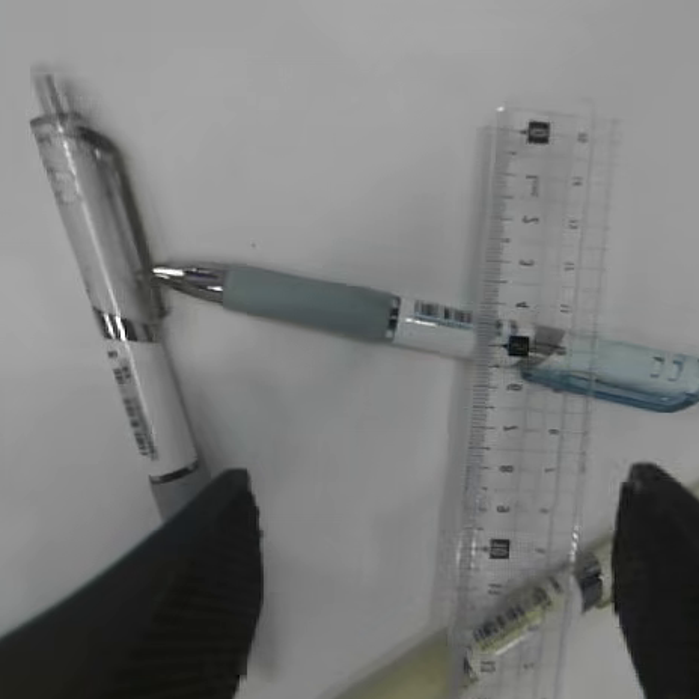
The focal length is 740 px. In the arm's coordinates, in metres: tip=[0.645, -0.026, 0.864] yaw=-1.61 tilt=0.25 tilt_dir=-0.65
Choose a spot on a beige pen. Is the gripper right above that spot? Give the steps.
Beige pen: pixel (531, 610)
Spot straight below the gripper: (393, 376)
Offset right in the picture ≈ 0.032 m
Offset up in the picture ≈ -0.058 m
Picture right, in the arm's axes = (cos(yaw), sin(yaw)) = (cos(-1.61), sin(-1.61)) = (-0.039, -0.999)
Picture up, in the arm's axes = (-sin(yaw), cos(yaw)) = (0.999, -0.039)
Move = offset right × picture right + offset up × picture up = 0.032 × (-0.039, -0.999) + (-0.058) × (0.999, -0.039) = (-0.059, -0.030) m
Target = tip + move = (0.645, -0.026) + (-0.059, -0.030) = (0.586, -0.056) m
Distance to move = √((-0.059)² + (-0.030)²) = 0.066 m
Lined up (within 0.02 m)? 0.066 ≥ 0.02, so no
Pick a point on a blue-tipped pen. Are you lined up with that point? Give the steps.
Blue-tipped pen: pixel (455, 321)
Spot straight below the gripper: (393, 376)
Offset right in the picture ≈ 0.014 m
Offset up in the picture ≈ 0.016 m
Picture right, in the arm's axes = (cos(yaw), sin(yaw)) = (cos(-1.61), sin(-1.61)) = (-0.039, -0.999)
Picture up, in the arm's axes = (-sin(yaw), cos(yaw)) = (0.999, -0.039)
Move = offset right × picture right + offset up × picture up = 0.014 × (-0.039, -0.999) + 0.016 × (0.999, -0.039) = (0.015, -0.015) m
Target = tip + move = (0.645, -0.026) + (0.015, -0.015) = (0.660, -0.041) m
Distance to move = √(0.015² + (-0.015)²) = 0.021 m
Lined up (within 0.02 m)? 0.021 ≥ 0.02, so no
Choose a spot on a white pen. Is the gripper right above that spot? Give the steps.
White pen: pixel (124, 377)
Spot straight below the gripper: (393, 376)
Offset right in the picture ≈ -0.061 m
Offset up in the picture ≈ 0.006 m
Picture right, in the arm's axes = (cos(yaw), sin(yaw)) = (cos(-1.61), sin(-1.61)) = (-0.039, -0.999)
Picture up, in the arm's axes = (-sin(yaw), cos(yaw)) = (0.999, -0.039)
Move = offset right × picture right + offset up × picture up = -0.061 × (-0.039, -0.999) + 0.006 × (0.999, -0.039) = (0.008, 0.061) m
Target = tip + move = (0.645, -0.026) + (0.008, 0.061) = (0.653, 0.035) m
Distance to move = √(0.008² + 0.061²) = 0.062 m
Lined up (within 0.02 m)? 0.062 ≥ 0.02, so no
